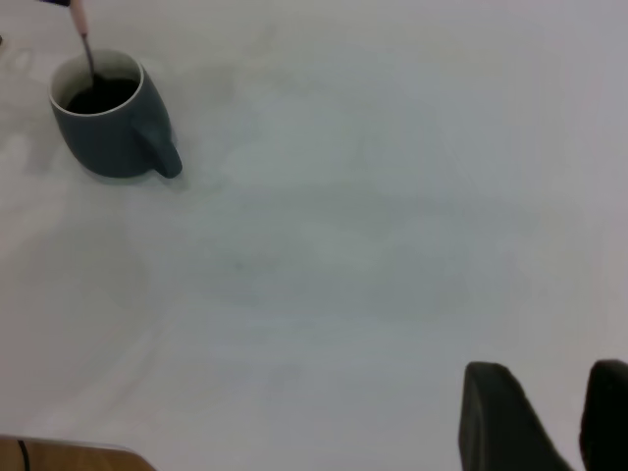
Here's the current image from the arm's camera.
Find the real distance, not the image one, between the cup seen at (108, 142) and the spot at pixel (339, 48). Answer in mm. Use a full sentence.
The distance separating the cup seen at (108, 142) and the spot at pixel (339, 48) is roughly 279mm.
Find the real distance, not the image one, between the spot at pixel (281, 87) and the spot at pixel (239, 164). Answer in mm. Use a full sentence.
The distance separating the spot at pixel (281, 87) and the spot at pixel (239, 164) is roughly 107mm.
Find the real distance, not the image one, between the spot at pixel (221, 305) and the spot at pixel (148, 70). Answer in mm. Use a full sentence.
The distance separating the spot at pixel (221, 305) and the spot at pixel (148, 70) is roughly 291mm.
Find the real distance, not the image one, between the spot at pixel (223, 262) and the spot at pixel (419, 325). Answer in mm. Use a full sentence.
The distance separating the spot at pixel (223, 262) and the spot at pixel (419, 325) is roughly 180mm.
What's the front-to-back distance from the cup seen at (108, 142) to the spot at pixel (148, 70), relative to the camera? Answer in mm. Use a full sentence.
The front-to-back separation from the cup seen at (108, 142) back to the spot at pixel (148, 70) is 120mm.
